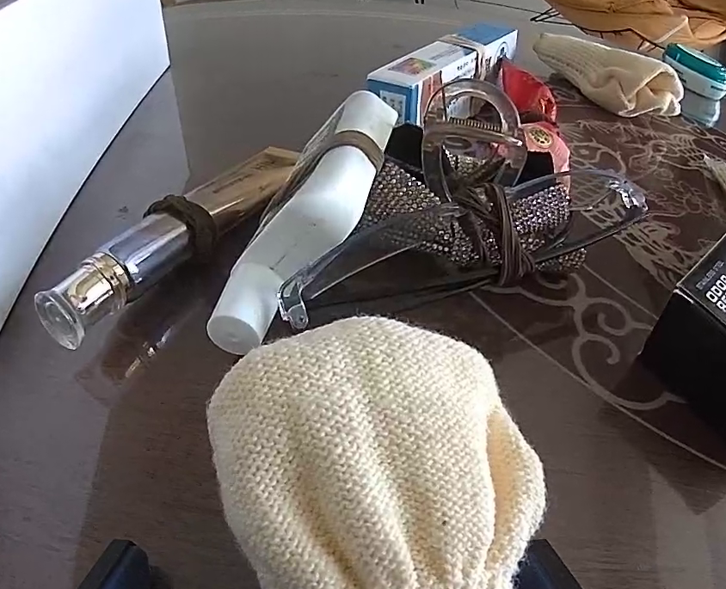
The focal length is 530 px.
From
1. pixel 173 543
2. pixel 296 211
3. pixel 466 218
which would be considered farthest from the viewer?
pixel 466 218

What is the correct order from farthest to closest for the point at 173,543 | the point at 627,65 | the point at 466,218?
the point at 627,65, the point at 466,218, the point at 173,543

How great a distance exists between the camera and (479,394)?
0.321 feet

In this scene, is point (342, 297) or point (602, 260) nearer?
point (342, 297)

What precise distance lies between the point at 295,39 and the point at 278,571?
0.412 meters

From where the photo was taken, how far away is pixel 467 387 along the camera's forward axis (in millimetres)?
97

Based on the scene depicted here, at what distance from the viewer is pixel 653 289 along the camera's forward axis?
0.194m

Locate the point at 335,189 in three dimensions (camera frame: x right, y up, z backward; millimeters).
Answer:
(-7, 29, -143)

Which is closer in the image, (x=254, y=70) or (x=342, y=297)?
(x=342, y=297)

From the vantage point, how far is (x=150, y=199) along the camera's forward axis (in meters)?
0.222

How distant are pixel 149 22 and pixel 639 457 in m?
0.363

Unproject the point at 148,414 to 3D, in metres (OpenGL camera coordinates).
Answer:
(-0.062, -0.033, -0.141)

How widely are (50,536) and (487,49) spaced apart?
0.965 ft

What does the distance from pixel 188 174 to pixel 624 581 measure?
0.235m

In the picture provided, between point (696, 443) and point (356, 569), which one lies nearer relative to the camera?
point (356, 569)

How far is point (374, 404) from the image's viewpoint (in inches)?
3.45

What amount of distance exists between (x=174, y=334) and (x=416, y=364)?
3.91 inches

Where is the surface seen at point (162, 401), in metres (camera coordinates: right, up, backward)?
(-0.059, -0.030, -0.145)

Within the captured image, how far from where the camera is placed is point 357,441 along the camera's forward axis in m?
0.083

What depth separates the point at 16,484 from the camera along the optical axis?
121 mm

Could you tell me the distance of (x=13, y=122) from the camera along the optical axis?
6.53 inches

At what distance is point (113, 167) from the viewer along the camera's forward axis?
246 millimetres

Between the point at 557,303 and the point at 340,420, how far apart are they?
0.124m
